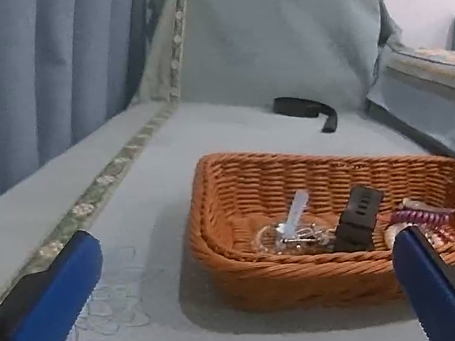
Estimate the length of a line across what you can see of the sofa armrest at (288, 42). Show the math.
Physical size ≈ 77.3 cm
Edges: (152, 34), (380, 48)
Size in the image = √((380 − 152)² + (48 − 34)²) = 228 px
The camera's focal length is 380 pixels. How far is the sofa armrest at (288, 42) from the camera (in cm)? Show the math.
Distance from the camera = focal length × physical size ÷ size in the image = 380 × 77.3 ÷ 228 = 128.8 cm
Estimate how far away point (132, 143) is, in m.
0.649
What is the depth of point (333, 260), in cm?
20.6
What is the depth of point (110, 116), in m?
1.043
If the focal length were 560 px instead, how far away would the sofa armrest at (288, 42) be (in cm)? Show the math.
Distance from the camera = focal length × physical size ÷ size in the image = 560 × 77.3 ÷ 228 = 189.9 cm
